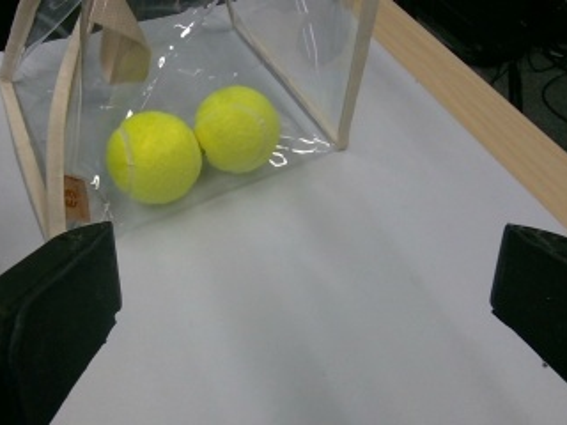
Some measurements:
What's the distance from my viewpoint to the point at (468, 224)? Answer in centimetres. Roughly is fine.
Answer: I'd estimate 31 cm.
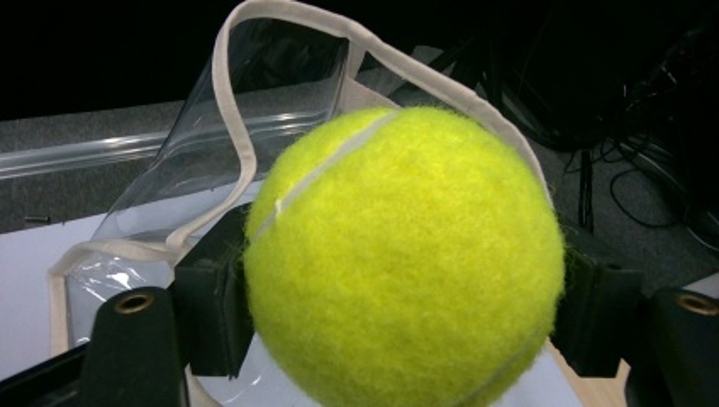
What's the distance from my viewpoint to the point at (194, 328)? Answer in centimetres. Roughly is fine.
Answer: I'd estimate 7 cm.
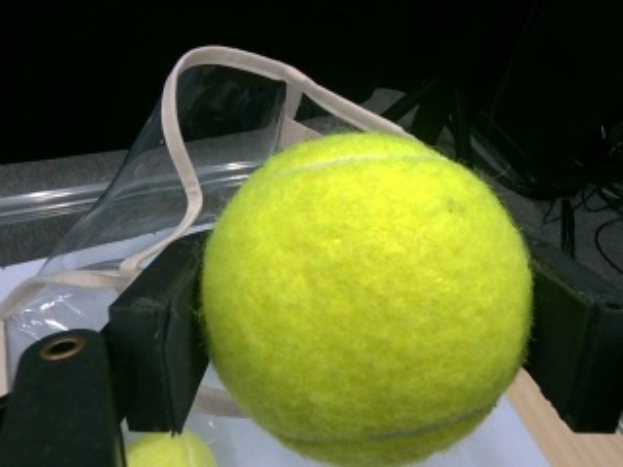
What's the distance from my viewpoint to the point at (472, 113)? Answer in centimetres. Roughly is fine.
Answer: I'd estimate 140 cm.
